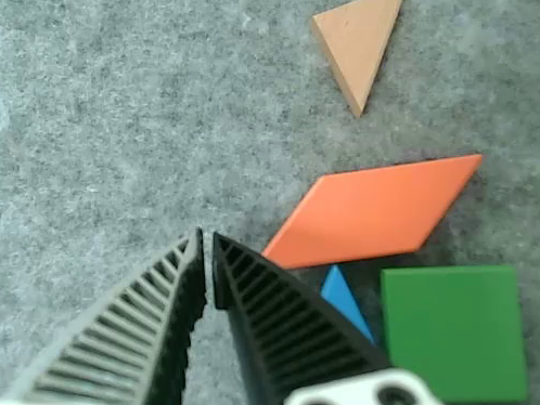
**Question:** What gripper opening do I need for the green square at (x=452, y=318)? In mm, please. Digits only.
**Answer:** 36

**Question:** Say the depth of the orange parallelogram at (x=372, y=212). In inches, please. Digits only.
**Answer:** 5.3

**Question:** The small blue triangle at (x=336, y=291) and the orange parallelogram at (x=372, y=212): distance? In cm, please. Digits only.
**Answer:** 2.4

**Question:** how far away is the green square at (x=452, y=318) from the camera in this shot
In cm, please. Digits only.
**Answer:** 13.4

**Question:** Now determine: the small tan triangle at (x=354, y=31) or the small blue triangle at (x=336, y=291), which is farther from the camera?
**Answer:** small tan triangle

